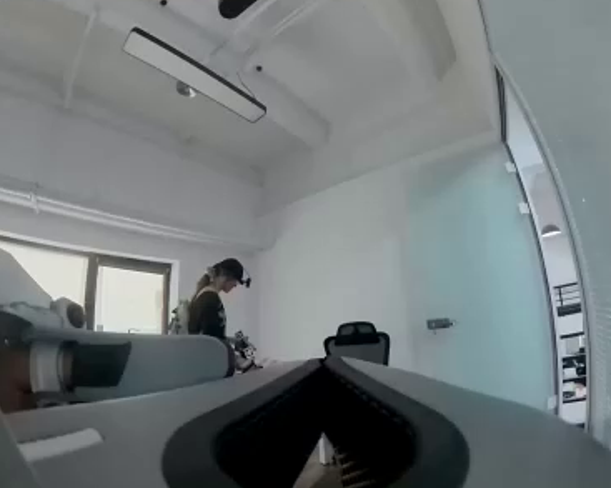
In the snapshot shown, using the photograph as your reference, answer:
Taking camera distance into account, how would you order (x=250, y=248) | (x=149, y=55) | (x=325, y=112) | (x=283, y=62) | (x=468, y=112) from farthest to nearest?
(x=250, y=248) > (x=325, y=112) > (x=283, y=62) > (x=468, y=112) > (x=149, y=55)

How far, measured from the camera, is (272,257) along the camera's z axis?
3276 mm

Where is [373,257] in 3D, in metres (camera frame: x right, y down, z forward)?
(0.642, 0.128, 2.308)

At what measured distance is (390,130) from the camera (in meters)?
2.444

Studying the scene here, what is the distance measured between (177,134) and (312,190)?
1.896 meters

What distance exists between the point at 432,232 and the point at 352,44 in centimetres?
203.1

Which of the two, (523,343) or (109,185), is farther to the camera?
(109,185)

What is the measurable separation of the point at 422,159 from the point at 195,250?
2814 mm

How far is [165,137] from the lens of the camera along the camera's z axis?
2812mm

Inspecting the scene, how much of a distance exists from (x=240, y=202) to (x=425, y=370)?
298.7 cm

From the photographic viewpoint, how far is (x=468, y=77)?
1.924 meters

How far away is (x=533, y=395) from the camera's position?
1.208m

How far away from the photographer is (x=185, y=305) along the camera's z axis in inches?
64.38

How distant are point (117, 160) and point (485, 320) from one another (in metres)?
3.823

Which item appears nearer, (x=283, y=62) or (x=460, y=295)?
(x=460, y=295)

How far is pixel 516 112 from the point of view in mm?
1260

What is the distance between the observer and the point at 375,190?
2.423 metres

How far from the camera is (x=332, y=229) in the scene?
270.4 cm

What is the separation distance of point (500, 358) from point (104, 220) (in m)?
3.510

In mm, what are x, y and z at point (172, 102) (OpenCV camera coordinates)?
(-1541, -1584, 2475)

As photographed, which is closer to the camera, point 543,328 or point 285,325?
point 543,328

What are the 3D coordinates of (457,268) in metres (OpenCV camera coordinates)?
(1.194, 0.206, 1.776)

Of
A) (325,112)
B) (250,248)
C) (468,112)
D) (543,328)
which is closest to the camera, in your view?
(543,328)
